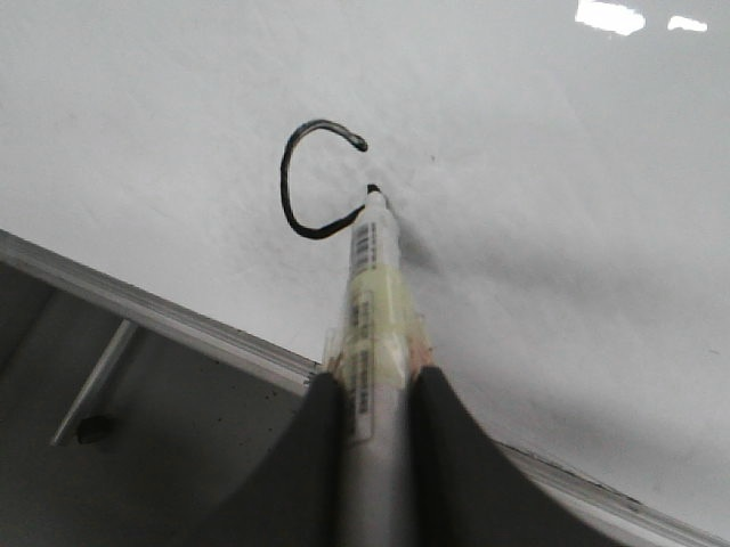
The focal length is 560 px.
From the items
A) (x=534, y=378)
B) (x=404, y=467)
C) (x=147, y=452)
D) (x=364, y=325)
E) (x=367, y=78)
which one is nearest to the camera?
(x=404, y=467)

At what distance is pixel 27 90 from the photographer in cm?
24.3

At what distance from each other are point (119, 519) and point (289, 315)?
106.6cm

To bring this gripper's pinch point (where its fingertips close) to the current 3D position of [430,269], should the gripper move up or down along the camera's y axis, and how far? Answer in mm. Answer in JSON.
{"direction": "up", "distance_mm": 29}

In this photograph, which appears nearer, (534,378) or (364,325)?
(364,325)

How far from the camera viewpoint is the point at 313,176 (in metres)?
0.198

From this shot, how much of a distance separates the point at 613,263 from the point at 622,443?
0.226ft

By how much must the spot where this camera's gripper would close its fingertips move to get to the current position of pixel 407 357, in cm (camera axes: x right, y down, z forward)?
(0.7, -1.2, 0.1)

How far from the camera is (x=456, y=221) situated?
182 millimetres

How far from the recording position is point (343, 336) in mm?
127

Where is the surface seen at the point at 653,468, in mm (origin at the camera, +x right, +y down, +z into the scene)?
(96, 71, 192)

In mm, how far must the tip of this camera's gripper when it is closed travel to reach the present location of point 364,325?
19

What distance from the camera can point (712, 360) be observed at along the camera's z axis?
16.6 cm

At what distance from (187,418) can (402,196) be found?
107.7 cm

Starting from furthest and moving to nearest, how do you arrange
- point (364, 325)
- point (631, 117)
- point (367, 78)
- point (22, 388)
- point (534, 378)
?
point (22, 388) → point (534, 378) → point (367, 78) → point (631, 117) → point (364, 325)

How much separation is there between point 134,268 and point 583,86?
21.3cm

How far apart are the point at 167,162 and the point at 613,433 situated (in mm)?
195

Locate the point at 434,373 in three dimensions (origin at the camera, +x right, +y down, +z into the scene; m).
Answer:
(0.013, 0.022, 0.111)

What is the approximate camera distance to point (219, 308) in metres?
0.253

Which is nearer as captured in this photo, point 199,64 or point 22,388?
point 199,64

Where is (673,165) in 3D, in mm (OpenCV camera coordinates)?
(79, -25, 147)

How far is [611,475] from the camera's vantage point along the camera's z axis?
20.0cm

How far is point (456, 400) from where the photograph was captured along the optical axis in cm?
9.8

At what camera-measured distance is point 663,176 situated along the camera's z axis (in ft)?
0.488

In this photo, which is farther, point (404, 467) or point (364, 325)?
point (364, 325)

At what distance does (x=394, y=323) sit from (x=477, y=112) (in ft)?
0.241

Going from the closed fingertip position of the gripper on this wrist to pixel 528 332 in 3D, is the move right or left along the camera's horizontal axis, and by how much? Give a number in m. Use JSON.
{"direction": "right", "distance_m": 0.053}
